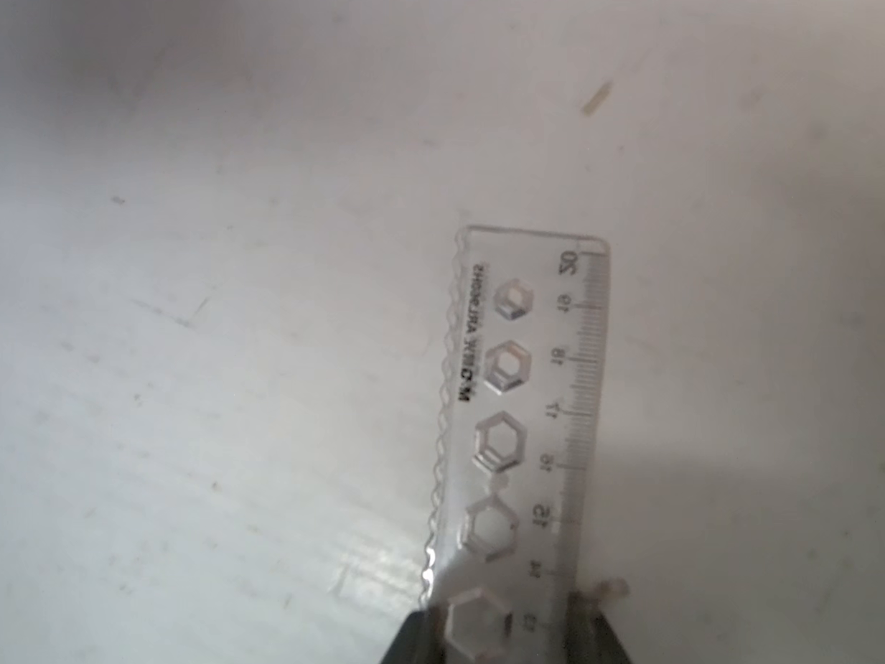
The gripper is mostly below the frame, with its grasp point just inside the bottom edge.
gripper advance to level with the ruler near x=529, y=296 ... 2.2 cm
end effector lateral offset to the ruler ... 0.5 cm right
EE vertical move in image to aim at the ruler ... up
